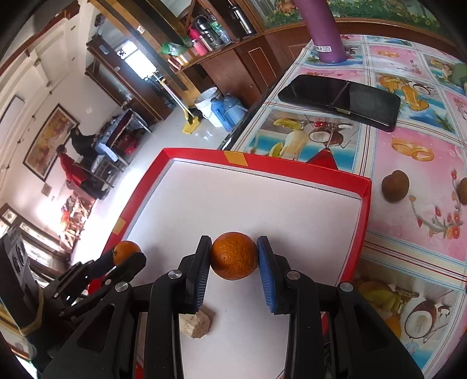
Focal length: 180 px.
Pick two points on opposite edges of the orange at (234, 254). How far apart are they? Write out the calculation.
True size ≈ 3.2 cm
Edge pixels: (234, 231), (234, 280)
Size in the image = 280 - 231 = 49 px
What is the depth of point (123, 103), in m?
3.43
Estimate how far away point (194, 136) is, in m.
2.05
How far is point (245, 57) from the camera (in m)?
1.03
